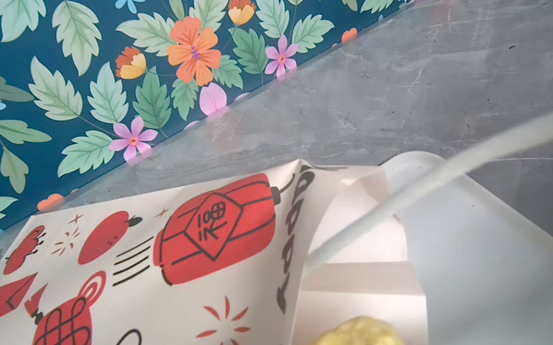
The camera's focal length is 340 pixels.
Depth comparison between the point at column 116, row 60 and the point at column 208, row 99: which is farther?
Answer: The point at column 208, row 99
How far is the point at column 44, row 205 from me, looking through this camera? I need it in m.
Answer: 0.453 m
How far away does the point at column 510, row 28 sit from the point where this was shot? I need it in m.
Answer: 0.484 m
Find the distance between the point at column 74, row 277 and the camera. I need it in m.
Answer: 0.193 m
